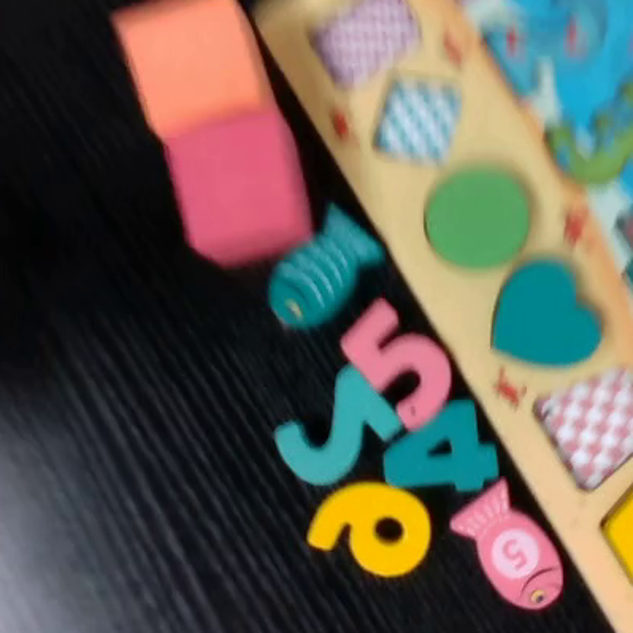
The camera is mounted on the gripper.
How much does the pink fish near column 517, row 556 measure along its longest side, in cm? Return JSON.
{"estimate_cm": 4}
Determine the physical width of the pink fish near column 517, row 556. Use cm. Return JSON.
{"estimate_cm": 2}
